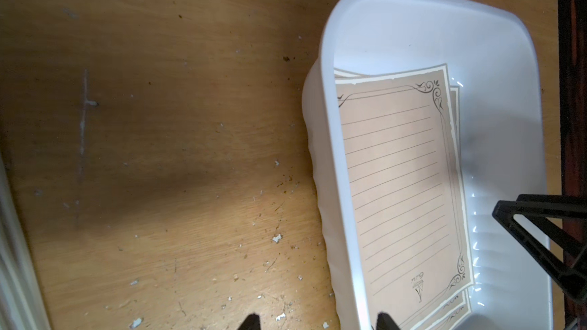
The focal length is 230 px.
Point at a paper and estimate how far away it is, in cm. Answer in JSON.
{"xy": [396, 114], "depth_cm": 22.5}
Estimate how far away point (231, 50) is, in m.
0.161
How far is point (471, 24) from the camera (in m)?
0.183
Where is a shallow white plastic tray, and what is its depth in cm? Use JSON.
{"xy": [389, 31], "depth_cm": 16.5}
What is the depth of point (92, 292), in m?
0.132
